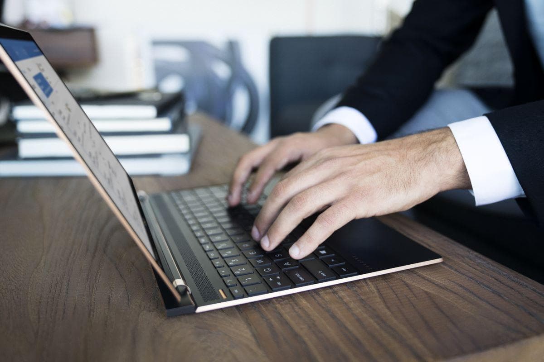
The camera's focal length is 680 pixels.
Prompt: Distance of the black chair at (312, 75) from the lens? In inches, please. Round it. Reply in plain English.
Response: The z-distance from the camera to the black chair at (312, 75) is 86 inches.

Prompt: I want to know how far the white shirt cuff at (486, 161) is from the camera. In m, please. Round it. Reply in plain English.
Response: The white shirt cuff at (486, 161) sits 0.59 metres from the camera.

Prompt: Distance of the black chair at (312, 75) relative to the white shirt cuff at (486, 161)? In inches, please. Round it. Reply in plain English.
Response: Measured point to point, the white shirt cuff at (486, 161) and the black chair at (312, 75) are 64 inches apart.

